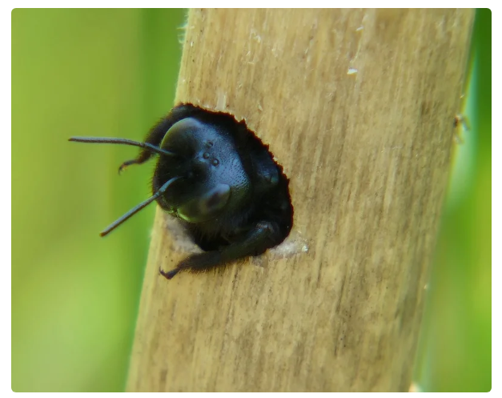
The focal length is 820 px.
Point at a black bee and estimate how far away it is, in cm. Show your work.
Pixel: (212, 186)
Edges: (153, 128), (275, 245)
Size in pixels = √((275 - 153)² + (245 - 128)²) = 169 px
True size ≈ 1.1 cm
Distance from the camera = focal length × true size / size in pixels = 820 × 1.1 / 169 = 5.3 cm
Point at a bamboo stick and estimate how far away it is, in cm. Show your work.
Pixel: (342, 199)
Edges: (252, 387), (377, 10)
Size in pixels = √((377 - 252)² + (387 - 10)²) = 397 px
True size ≈ 2.3 cm
Distance from the camera = focal length × true size / size in pixels = 820 × 2.3 / 397 = 4.8 cm
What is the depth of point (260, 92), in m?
0.048
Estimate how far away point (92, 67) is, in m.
0.072
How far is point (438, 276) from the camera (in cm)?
6.5
